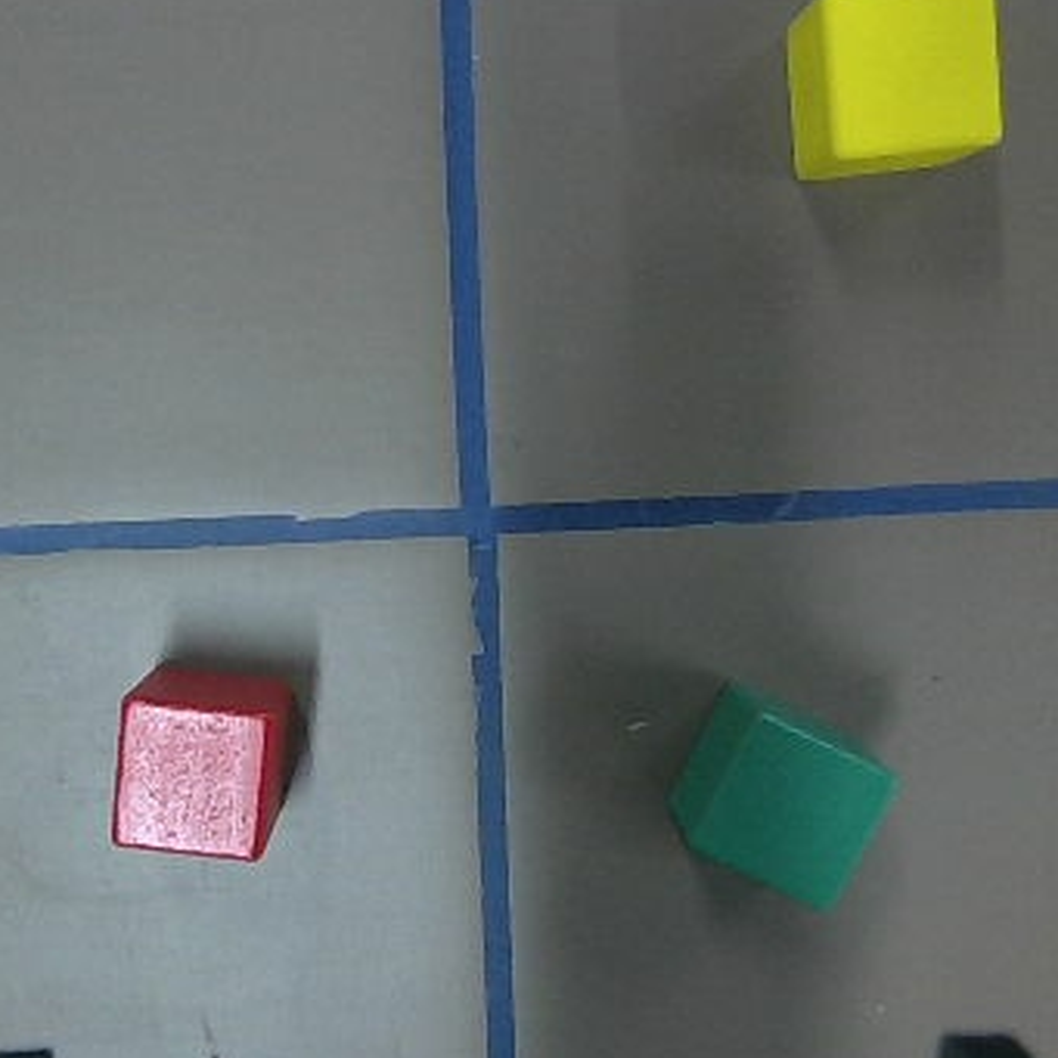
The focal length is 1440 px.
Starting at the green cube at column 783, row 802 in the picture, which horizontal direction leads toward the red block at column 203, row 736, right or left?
left
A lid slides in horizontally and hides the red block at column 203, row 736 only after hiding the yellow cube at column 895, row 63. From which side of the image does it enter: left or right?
right
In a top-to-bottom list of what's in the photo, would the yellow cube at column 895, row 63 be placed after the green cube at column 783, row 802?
no
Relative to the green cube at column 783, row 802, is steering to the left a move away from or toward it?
away from
